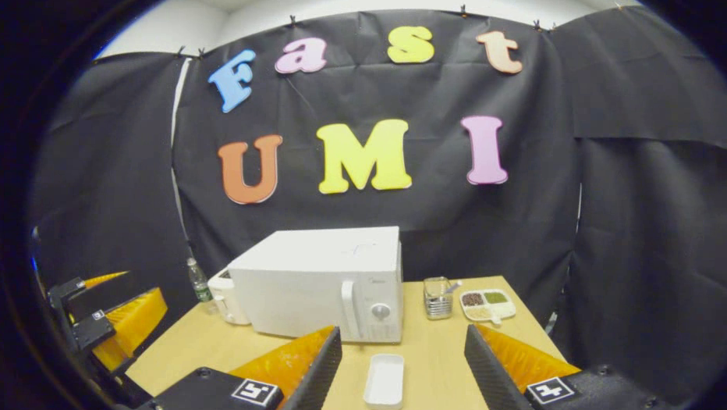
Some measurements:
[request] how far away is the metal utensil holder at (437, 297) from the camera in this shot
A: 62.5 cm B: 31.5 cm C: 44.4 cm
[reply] A
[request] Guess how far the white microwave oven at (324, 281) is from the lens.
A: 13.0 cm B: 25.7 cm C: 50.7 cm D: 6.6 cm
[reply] C
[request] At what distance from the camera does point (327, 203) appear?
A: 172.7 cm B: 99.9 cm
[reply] B
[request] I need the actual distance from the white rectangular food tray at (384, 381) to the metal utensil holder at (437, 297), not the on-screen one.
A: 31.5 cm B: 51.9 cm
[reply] A
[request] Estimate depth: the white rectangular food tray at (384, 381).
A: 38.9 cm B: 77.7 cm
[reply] A
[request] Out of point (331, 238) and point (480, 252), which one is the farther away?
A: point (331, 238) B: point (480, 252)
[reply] B
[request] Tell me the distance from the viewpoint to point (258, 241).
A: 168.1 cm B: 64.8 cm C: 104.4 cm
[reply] C
